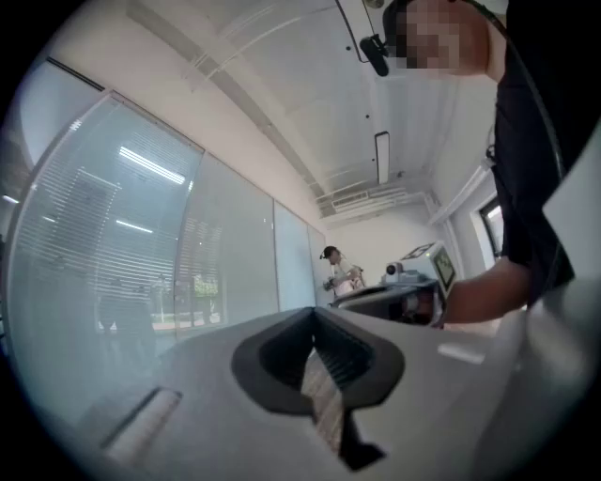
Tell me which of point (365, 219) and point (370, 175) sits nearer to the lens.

Out of point (365, 219) and point (370, 175), closest to the camera is point (370, 175).

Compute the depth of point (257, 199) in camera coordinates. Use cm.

Relative to the camera, point (257, 199) sits at a depth of 157 cm.

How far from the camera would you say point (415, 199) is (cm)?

Looking through the camera, point (415, 199) is about 284 cm away.

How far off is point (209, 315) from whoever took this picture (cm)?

The camera sees point (209, 315) at a depth of 79 cm.

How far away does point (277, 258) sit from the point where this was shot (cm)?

Along the camera's viewing axis, point (277, 258) is 164 cm out.

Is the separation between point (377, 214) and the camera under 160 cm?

no

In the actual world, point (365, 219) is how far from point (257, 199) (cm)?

Point (257, 199) lies at a distance from point (365, 219) of about 289 cm.

